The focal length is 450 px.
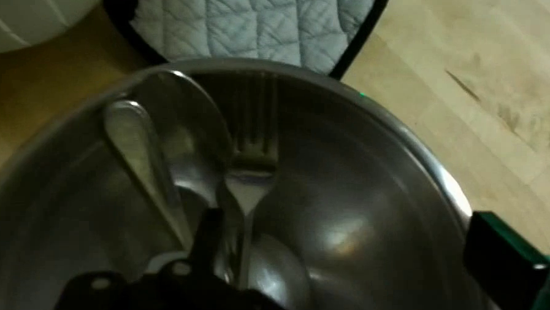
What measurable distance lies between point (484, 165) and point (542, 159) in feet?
0.14

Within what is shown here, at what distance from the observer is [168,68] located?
0.20m

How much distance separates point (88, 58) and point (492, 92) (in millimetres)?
293

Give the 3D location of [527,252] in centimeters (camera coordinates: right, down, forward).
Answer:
(7.2, 2.8, 13.1)

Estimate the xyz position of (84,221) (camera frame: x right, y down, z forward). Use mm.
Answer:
(-93, 32, 214)

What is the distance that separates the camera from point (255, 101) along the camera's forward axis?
0.21 meters

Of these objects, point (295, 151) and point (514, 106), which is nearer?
point (295, 151)

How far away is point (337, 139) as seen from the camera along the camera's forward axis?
0.716 feet

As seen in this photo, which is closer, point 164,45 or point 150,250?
point 150,250

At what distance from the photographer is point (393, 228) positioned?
0.22 meters

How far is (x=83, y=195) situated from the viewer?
21.1 centimetres

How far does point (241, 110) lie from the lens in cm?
21.4

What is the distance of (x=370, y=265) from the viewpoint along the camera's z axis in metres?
0.23

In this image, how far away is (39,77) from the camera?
320mm

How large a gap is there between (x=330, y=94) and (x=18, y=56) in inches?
9.64

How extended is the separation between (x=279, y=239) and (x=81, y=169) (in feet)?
0.35

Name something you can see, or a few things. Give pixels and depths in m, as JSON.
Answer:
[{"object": "silver bowl", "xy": [366, 214], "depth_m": 0.227}]

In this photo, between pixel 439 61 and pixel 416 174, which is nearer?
pixel 416 174
